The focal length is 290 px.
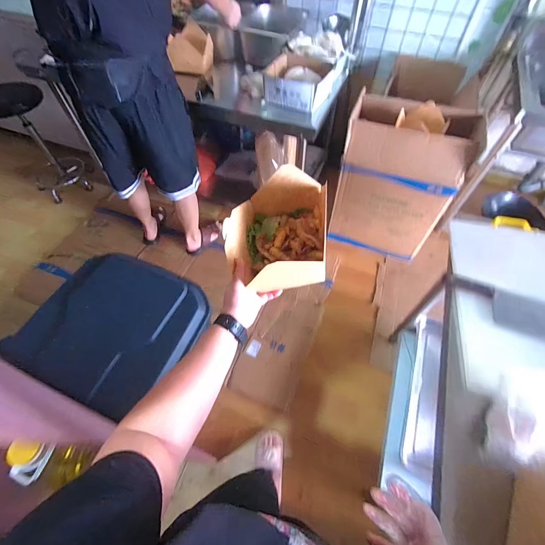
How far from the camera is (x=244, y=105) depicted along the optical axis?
1229mm

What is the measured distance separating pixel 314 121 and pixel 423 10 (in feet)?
3.462

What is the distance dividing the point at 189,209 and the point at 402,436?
131.3 centimetres

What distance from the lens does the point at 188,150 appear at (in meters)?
1.173

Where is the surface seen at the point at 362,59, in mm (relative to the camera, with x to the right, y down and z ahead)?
(542, -1277, 1747)

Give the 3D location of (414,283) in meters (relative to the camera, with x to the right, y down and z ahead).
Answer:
(0.744, 0.057, 1.533)

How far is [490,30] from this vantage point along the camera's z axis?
1.442 metres

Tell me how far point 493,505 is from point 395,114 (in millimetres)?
1382

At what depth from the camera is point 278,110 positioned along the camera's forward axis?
114.9cm

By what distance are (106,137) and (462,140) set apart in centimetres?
131.5

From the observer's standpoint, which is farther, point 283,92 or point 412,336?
point 412,336

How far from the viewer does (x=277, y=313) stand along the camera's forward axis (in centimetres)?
147.9

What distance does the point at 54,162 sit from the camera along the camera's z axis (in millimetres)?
1809

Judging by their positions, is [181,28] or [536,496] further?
[181,28]

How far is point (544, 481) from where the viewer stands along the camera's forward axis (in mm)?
415

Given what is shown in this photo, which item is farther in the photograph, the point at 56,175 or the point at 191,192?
the point at 56,175

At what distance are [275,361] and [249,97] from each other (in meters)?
1.159

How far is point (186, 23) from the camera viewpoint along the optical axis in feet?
3.997

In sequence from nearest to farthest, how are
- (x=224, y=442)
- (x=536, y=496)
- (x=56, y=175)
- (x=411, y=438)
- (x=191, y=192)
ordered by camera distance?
(x=536, y=496) → (x=411, y=438) → (x=224, y=442) → (x=191, y=192) → (x=56, y=175)

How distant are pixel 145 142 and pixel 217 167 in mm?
719

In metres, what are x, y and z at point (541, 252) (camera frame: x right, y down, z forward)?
(0.678, -0.050, 0.734)

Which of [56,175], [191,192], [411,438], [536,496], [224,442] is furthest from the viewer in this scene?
[56,175]

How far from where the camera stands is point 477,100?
1.627 m
